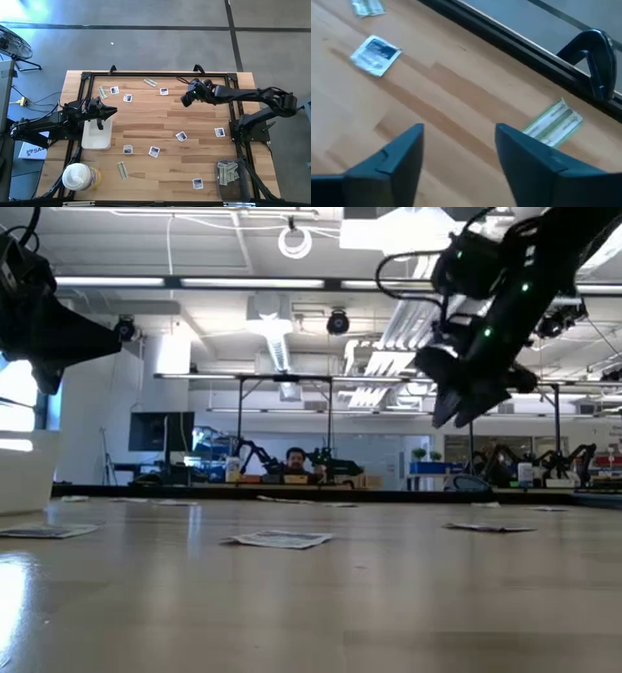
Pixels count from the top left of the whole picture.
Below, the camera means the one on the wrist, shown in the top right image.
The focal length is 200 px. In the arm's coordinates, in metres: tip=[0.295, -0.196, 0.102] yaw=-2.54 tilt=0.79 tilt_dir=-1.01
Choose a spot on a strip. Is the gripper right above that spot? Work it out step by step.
Strip: at (552, 120)
Spot straight below the gripper: (448, 158)
Error right in the image ≈ 0.131 m
Error up in the image ≈ 0.048 m
Image right, in the arm's axes = (cos(yaw), sin(yaw)) = (cos(-2.54), sin(-2.54)) = (-0.824, -0.566)
Image up, in the arm's axes = (-sin(yaw), cos(yaw)) = (0.566, -0.824)
Move = error right × image right + error up × image up = 0.131 × (-0.824, -0.566) + 0.048 × (0.566, -0.824) = (-0.081, -0.114) m
New position = tip + move = (0.295, -0.196) + (-0.081, -0.114) = (0.214, -0.310) m
Length of the move = √((-0.081)² + (-0.114)²) = 0.140 m
Lined up (within 0.02 m)? 0.140 ≥ 0.02, so no
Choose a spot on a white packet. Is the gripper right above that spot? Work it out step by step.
White packet: at (375, 53)
Spot straight below the gripper: (448, 158)
Error right in the image ≈ -0.093 m
Error up in the image ≈ 0.127 m
Image right, in the arm's axes = (cos(yaw), sin(yaw)) = (cos(-2.54), sin(-2.54)) = (-0.824, -0.566)
Image up, in the arm's axes = (-sin(yaw), cos(yaw)) = (0.566, -0.824)
Move = error right × image right + error up × image up = -0.093 × (-0.824, -0.566) + 0.127 × (0.566, -0.824) = (0.149, -0.052) m
New position = tip + move = (0.295, -0.196) + (0.149, -0.052) = (0.444, -0.248) m
Length of the move = √(0.149² + (-0.052)²) = 0.158 m
Lined up (within 0.02 m)? 0.158 ≥ 0.02, so no
